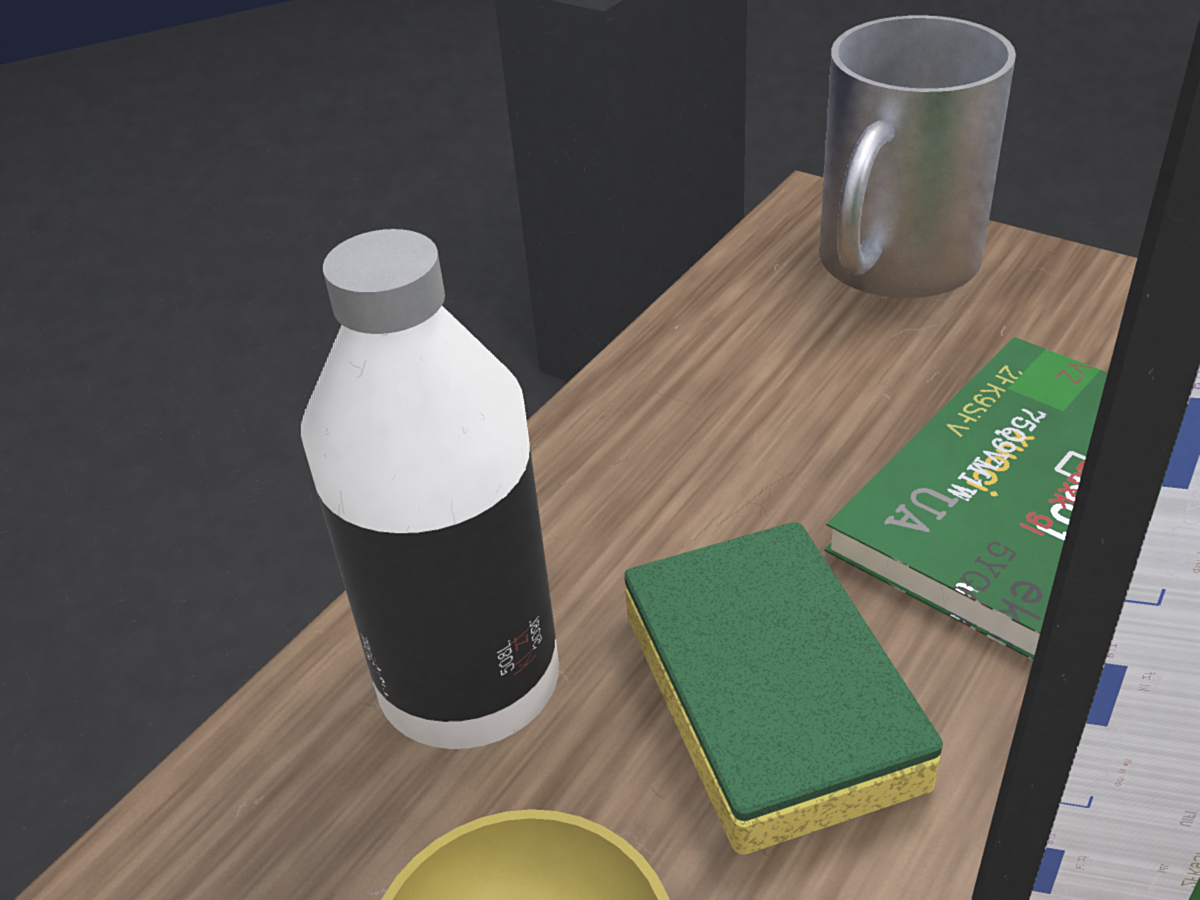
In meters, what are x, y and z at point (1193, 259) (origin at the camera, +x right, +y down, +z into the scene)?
(0.072, -0.023, 0.150)

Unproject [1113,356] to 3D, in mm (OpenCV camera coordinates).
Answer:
(70, -13, 170)

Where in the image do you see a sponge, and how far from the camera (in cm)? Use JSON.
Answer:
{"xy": [778, 687], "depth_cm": 39.3}

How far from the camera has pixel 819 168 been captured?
2320 mm

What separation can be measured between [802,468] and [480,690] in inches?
6.95

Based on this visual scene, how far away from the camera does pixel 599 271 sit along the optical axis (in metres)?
1.698

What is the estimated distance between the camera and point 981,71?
22.60 inches

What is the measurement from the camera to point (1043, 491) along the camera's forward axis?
0.465 metres

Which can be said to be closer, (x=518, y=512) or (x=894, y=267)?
(x=518, y=512)

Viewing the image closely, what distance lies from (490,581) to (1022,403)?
25.1 centimetres

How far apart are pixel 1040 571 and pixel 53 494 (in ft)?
5.325

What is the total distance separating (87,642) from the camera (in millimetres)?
1552

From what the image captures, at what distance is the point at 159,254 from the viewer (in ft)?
7.347

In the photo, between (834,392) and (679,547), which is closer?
(679,547)

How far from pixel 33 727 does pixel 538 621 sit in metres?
1.268

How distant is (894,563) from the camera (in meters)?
0.449

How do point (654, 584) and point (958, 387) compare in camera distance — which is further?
point (958, 387)

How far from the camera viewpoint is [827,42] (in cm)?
273.1
